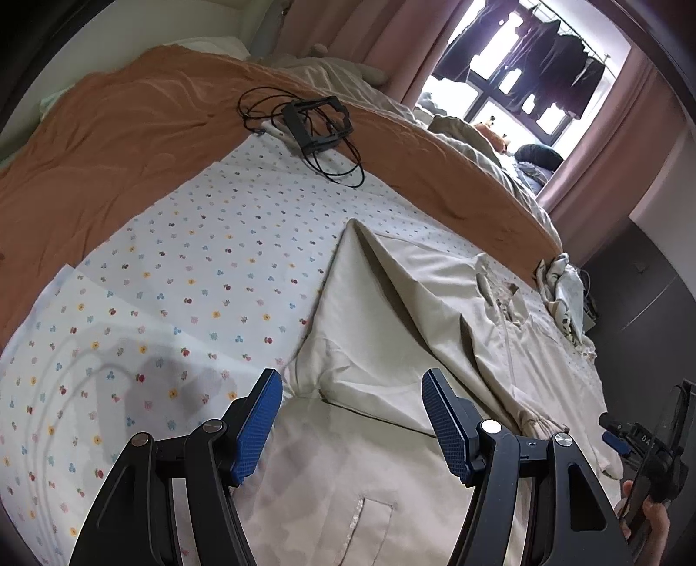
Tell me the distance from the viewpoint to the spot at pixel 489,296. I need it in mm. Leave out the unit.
451
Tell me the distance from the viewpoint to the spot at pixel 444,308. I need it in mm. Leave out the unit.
331
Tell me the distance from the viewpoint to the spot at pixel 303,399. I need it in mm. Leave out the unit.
207
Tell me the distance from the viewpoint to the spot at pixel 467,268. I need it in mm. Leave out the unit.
465
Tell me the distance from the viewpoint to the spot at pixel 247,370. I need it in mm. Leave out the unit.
207
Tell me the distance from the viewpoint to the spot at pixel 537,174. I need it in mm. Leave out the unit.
1331
